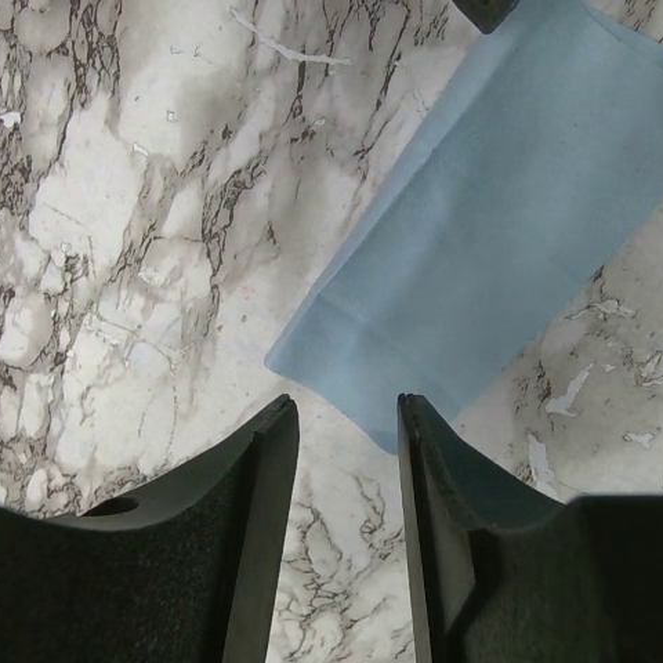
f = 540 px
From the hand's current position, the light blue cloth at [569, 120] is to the right.
